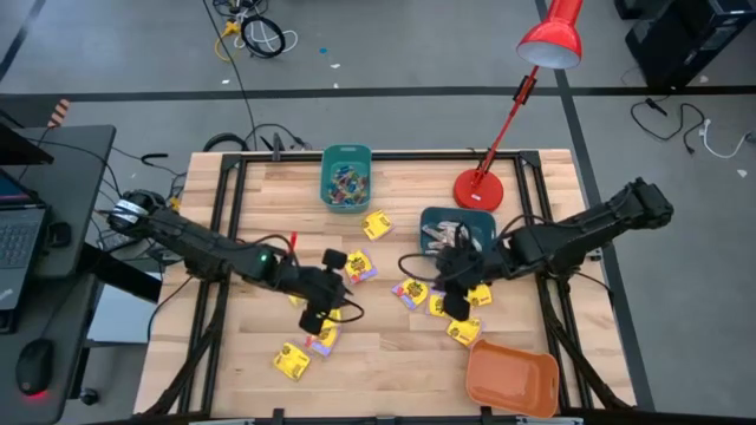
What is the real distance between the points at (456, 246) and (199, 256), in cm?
59.4
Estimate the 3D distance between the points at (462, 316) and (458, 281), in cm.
7.0
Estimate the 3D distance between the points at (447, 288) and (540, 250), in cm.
21.2
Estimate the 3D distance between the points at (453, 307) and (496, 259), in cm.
13.8
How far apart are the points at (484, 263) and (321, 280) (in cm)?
30.1
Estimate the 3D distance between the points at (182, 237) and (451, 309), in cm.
51.8
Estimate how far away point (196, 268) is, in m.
0.88
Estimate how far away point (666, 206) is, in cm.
68.2
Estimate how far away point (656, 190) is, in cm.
69.6
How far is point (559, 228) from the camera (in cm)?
67.1
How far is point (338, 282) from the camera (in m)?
0.77
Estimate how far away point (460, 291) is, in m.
0.78
